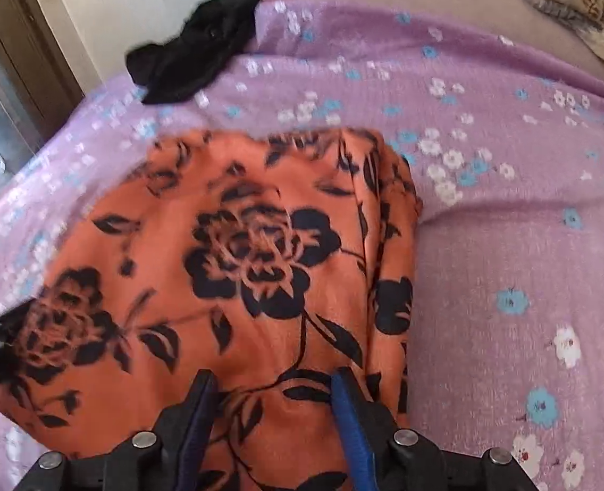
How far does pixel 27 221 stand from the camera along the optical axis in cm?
35.3

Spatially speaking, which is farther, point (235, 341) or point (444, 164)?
point (444, 164)

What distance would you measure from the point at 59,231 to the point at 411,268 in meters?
0.36

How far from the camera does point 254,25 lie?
55.1 cm

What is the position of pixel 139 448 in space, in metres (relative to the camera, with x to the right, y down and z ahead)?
(-0.039, 0.049, 0.061)

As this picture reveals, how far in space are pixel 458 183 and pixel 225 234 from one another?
0.675ft

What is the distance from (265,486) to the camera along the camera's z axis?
82 mm

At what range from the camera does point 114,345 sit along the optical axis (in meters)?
0.13

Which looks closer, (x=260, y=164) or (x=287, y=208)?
(x=287, y=208)

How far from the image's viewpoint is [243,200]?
17.9cm

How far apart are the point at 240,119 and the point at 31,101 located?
3.286 ft

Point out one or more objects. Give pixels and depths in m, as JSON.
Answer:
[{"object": "orange garment", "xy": [234, 256], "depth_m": 0.150}]

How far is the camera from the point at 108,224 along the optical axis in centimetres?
17.3

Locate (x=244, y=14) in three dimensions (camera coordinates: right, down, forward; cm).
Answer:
(-10.2, -48.5, 54.8)

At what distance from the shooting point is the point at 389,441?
71mm

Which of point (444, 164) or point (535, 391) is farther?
point (444, 164)

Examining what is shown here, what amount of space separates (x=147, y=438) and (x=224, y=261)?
9.3cm

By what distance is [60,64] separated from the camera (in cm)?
83.9
